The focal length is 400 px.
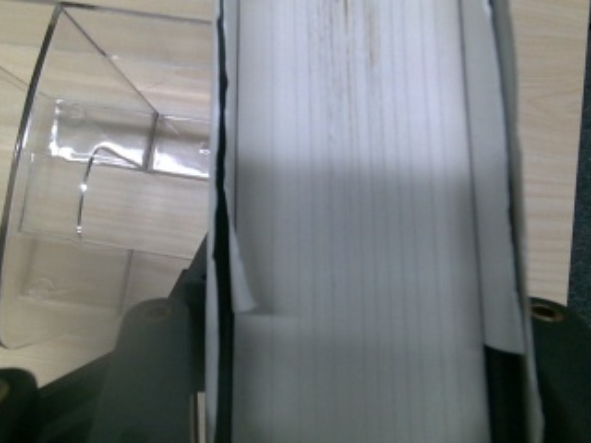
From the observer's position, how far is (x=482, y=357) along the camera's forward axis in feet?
0.215

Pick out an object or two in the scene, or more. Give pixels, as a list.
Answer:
- clear holder (82, 185)

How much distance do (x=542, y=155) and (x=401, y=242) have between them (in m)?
0.266

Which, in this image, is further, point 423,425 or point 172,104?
point 172,104

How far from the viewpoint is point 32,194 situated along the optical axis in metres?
0.272

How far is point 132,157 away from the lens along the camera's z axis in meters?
0.280

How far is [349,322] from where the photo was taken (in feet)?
0.220

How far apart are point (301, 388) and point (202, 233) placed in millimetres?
220

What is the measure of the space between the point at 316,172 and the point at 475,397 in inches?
1.77

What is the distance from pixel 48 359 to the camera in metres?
0.271

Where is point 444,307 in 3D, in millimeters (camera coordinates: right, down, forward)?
(24, 14, 66)

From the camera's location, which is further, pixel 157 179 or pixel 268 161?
pixel 157 179

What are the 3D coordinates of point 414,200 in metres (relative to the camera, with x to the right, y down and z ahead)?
(0.020, -0.004, 0.068)

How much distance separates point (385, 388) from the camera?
66mm

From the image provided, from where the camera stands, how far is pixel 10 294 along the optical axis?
0.534 feet

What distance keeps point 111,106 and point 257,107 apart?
0.780ft

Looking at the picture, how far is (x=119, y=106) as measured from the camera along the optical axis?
0.888 ft
